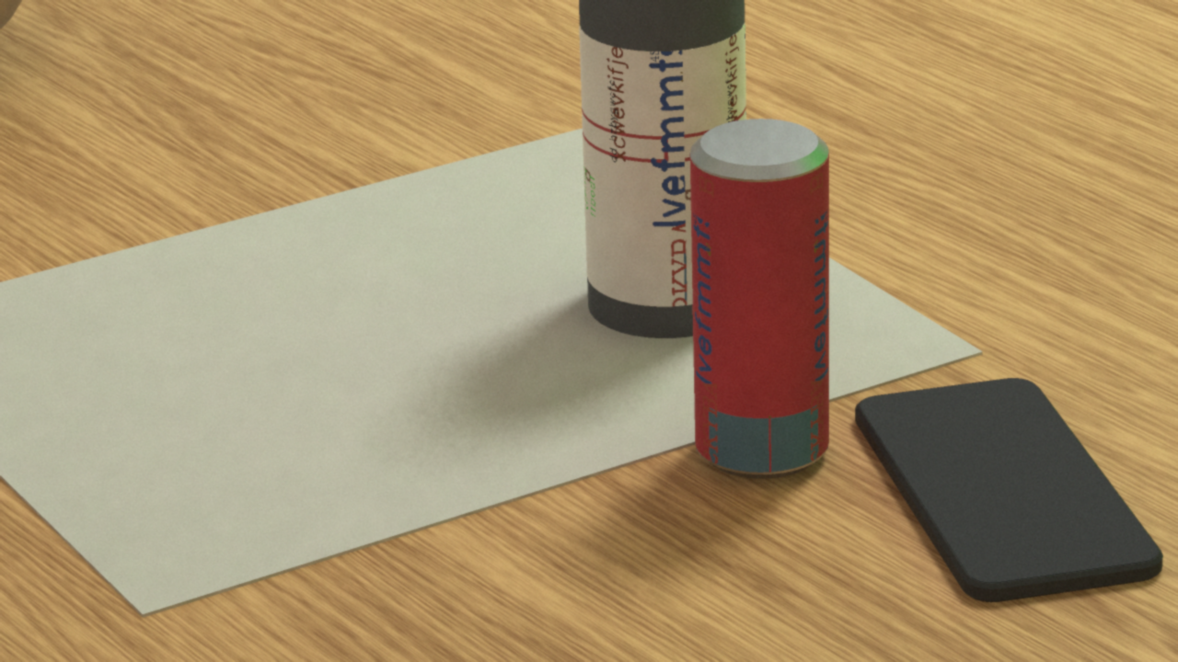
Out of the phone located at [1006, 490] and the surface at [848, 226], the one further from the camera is the surface at [848, 226].
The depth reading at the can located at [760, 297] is 1.47 metres.
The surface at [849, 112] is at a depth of 1.84 metres.
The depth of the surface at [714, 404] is 1.50 metres.
